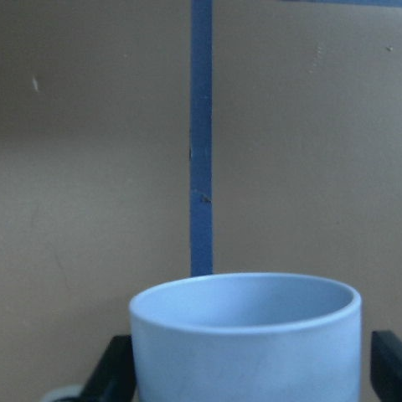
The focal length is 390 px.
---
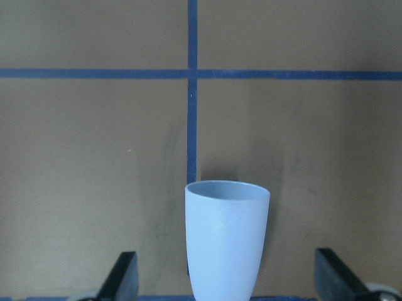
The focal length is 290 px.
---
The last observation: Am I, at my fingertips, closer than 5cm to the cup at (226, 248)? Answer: no
